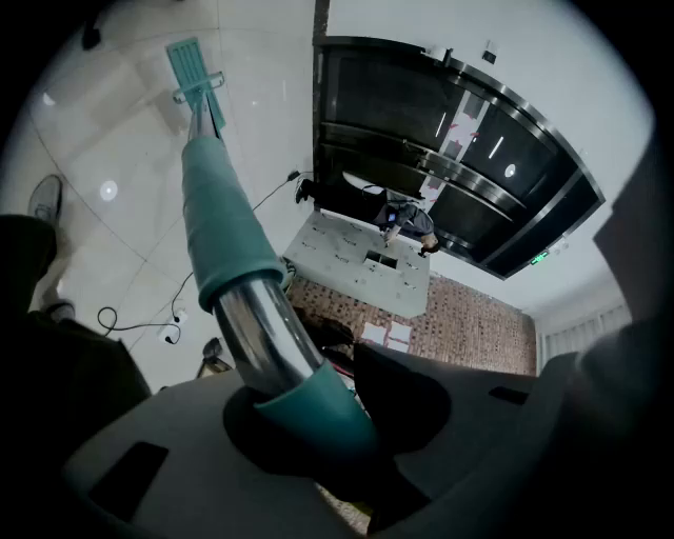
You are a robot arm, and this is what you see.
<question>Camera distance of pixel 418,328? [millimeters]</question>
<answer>1733mm</answer>
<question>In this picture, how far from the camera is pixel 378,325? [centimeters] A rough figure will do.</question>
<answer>174cm</answer>
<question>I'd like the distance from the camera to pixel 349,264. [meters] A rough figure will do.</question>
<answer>1.68m</answer>
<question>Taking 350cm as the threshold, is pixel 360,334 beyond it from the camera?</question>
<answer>No</answer>
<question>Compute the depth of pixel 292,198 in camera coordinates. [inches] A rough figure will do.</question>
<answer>55in</answer>
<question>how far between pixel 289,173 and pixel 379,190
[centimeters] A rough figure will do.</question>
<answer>77cm</answer>
